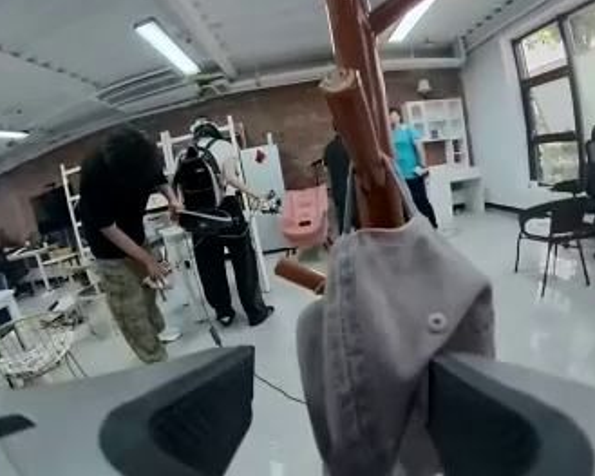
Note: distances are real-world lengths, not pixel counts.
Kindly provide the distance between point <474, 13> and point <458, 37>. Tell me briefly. Estimated: 0.77 metres.
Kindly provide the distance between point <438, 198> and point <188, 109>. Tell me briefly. Estimated: 4.24 metres.
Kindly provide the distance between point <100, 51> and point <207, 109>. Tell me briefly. Estimated: 1.91 metres.
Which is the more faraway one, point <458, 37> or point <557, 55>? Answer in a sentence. It's point <458, 37>.
